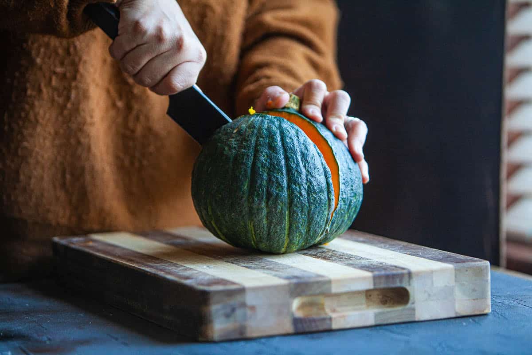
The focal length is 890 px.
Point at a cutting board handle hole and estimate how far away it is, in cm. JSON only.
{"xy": [350, 302], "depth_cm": 85.5}
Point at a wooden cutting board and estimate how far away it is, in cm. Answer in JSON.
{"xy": [271, 282], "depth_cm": 82.7}
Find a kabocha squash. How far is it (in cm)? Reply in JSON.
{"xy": [276, 183], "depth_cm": 90.4}
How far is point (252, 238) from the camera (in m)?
0.926
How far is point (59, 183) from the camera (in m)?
1.141
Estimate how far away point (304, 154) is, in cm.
92.0
